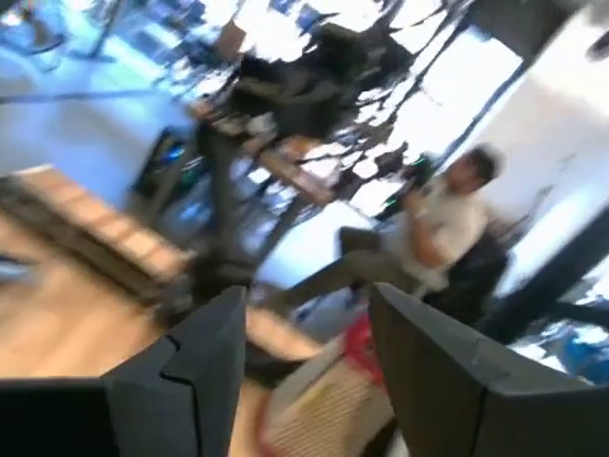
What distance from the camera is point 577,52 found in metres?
3.840

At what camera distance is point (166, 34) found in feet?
13.257

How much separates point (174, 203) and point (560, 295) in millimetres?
2158

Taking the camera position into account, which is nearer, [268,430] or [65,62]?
[268,430]

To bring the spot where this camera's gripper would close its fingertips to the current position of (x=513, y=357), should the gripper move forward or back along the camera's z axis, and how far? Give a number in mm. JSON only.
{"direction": "back", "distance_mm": 41}

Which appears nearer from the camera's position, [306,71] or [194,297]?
[306,71]

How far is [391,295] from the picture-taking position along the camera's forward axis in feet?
0.320

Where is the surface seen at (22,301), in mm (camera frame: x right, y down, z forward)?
(-362, 94, 496)

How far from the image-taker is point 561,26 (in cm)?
387.9

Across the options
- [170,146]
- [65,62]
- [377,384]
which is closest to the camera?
[377,384]

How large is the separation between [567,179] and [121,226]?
4214 millimetres

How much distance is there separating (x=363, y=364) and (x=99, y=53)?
4.633 metres

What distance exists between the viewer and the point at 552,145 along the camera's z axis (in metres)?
3.957

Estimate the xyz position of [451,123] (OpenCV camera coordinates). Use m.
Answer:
(1.452, -1.043, 4.213)

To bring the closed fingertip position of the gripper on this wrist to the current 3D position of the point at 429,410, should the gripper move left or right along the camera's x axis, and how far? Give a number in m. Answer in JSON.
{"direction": "right", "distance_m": 0.021}

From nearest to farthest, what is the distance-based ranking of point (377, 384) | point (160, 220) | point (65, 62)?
point (377, 384)
point (160, 220)
point (65, 62)

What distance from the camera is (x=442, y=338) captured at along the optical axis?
0.075 meters

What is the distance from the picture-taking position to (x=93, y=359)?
19.52 inches

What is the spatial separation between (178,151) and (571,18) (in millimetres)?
3726

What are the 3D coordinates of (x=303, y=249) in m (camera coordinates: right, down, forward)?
(-0.012, 0.169, 3.314)

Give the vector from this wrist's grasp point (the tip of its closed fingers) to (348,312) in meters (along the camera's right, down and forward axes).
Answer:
(0.265, 0.504, 2.464)

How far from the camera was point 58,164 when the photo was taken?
2276 mm

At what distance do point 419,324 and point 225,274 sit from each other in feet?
1.712

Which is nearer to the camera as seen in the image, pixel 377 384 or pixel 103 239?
pixel 377 384

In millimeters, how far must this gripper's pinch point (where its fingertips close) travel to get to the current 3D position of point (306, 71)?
373

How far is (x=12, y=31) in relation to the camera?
9.918ft

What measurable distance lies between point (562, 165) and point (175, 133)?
11.458ft
